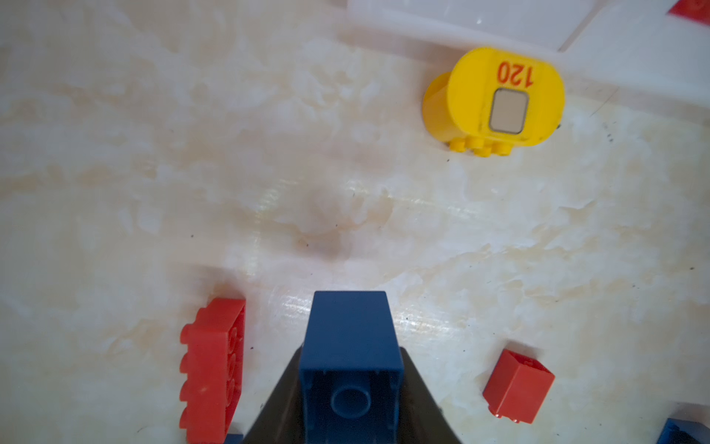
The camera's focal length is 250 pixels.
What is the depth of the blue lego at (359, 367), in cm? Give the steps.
True size ≈ 3.1 cm
Endpoints: (299, 367), (403, 367)
Size in pixels = 403 - 299 = 104 px
Depth = focal length × true size / size in pixels = 250 × 3.1 / 104 = 7.5 cm
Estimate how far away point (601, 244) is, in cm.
17.9
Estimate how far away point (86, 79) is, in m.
0.128
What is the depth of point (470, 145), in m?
0.131
